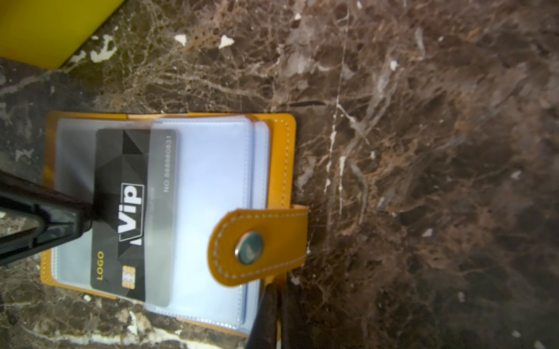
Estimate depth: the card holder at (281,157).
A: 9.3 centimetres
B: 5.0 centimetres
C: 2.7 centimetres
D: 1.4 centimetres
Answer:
A: 9.3 centimetres
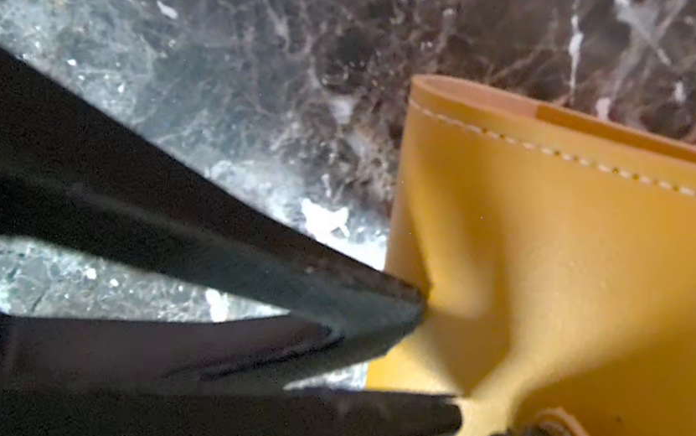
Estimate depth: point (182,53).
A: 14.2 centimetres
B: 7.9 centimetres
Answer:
A: 14.2 centimetres
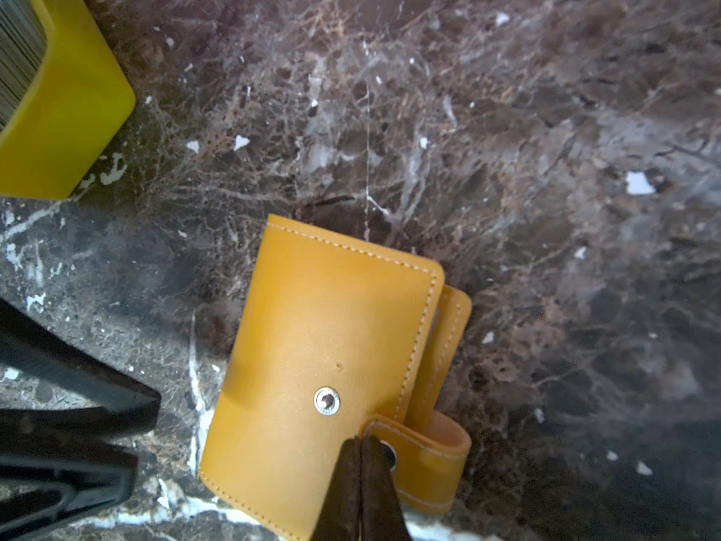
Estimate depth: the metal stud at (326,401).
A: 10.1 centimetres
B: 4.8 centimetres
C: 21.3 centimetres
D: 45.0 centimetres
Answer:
A: 10.1 centimetres
